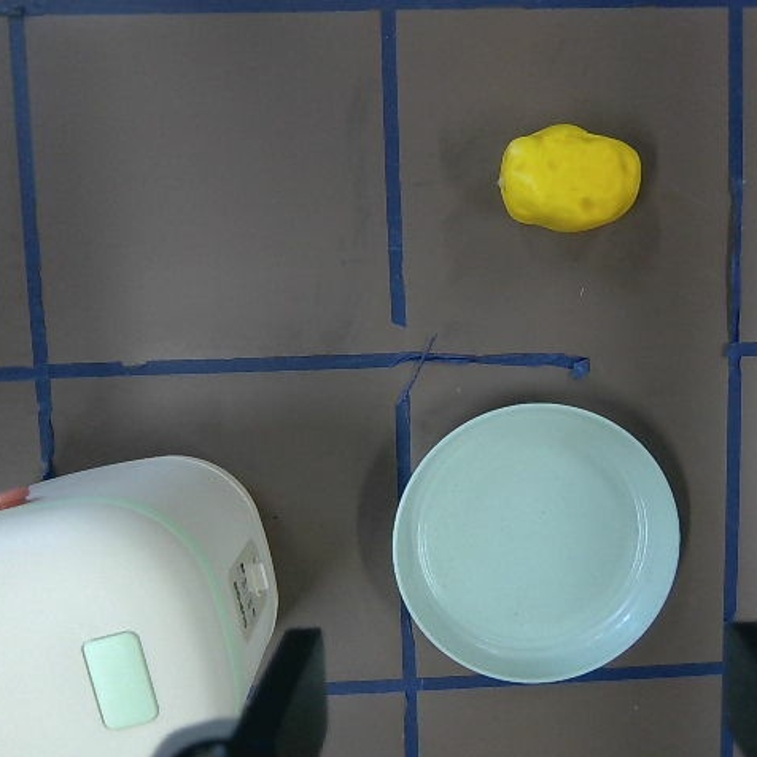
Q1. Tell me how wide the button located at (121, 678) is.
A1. 2.7 centimeters

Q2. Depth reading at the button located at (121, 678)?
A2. 33.9 centimeters

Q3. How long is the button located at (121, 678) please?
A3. 4.5 centimeters

